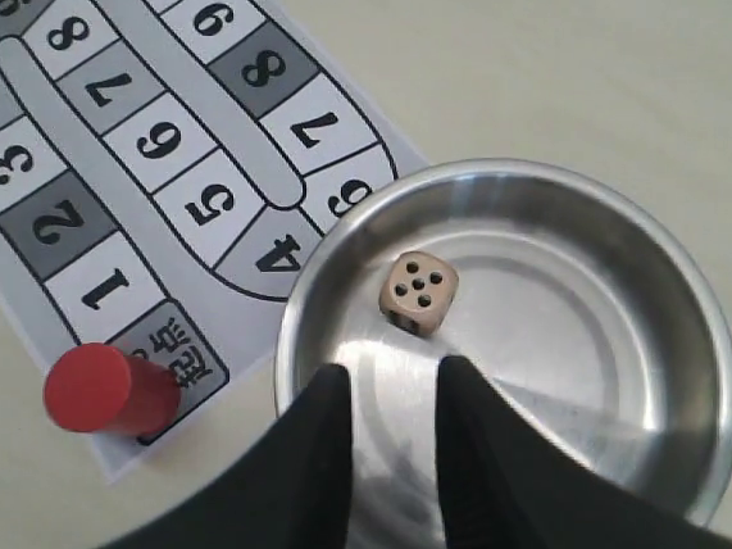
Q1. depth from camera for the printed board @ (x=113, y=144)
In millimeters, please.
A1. I'd estimate 341 millimeters.

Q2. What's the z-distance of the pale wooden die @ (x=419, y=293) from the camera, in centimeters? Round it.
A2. Depth: 27 centimeters.

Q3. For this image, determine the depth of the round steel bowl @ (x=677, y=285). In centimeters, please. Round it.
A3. It's about 26 centimeters away.

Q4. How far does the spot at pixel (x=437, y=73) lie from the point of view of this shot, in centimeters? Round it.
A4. About 34 centimeters.

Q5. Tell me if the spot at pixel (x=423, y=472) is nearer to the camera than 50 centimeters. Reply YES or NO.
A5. YES.

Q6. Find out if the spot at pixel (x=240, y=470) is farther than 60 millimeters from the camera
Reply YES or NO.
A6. YES.

